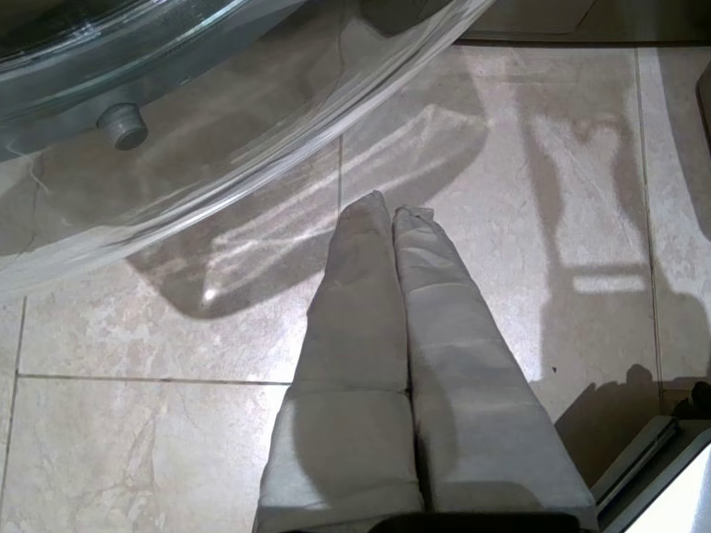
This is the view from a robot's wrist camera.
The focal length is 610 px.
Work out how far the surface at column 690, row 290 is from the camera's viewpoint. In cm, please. 65.2 centimeters
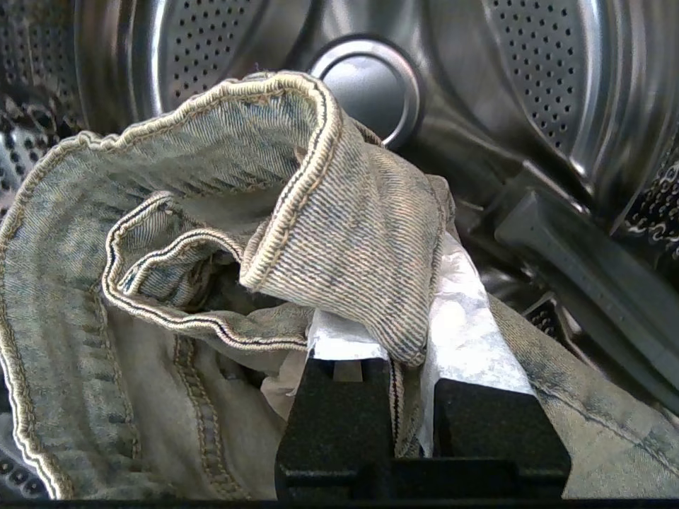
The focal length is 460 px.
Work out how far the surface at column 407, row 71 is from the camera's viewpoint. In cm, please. 44.6 centimeters
